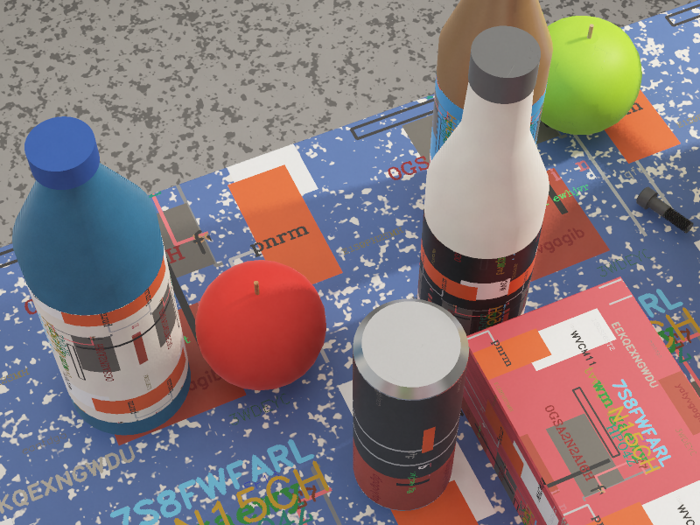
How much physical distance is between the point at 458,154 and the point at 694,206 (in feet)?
0.822

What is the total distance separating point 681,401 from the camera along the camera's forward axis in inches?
25.99

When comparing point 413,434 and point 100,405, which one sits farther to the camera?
point 100,405

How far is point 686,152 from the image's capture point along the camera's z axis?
32.65 inches

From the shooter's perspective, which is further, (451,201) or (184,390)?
(184,390)

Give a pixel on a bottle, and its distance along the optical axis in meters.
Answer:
[100, 283], 0.599 meters

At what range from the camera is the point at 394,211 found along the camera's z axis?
0.805 m

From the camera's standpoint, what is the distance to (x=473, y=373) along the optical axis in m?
0.684

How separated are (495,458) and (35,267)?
263 mm

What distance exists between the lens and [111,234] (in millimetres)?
592

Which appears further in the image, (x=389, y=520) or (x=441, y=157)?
(x=389, y=520)

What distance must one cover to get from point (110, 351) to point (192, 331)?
0.116 meters

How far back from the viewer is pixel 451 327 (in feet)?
1.982

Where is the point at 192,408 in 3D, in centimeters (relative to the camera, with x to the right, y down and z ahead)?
(-8.7, 8.1, 73.2)

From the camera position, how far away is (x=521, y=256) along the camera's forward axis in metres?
0.657

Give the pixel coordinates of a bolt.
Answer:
(662, 209)

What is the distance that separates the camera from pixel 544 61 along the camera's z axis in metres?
0.683

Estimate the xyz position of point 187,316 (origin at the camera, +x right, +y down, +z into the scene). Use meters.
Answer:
(-0.094, 0.031, 0.764)

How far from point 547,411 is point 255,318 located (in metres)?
0.157
